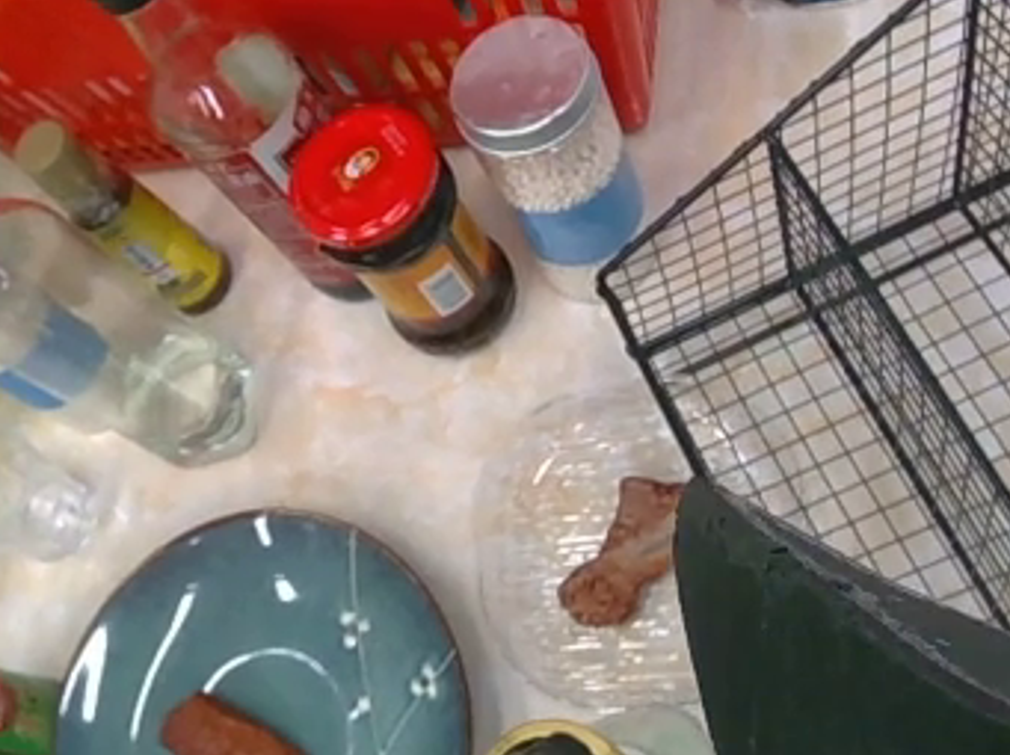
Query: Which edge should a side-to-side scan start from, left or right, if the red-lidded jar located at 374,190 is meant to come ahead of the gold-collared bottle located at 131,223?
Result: right
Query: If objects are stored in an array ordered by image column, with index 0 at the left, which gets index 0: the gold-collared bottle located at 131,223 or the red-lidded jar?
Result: the gold-collared bottle
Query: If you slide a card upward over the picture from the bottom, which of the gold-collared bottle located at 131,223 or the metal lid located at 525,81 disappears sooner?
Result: the gold-collared bottle
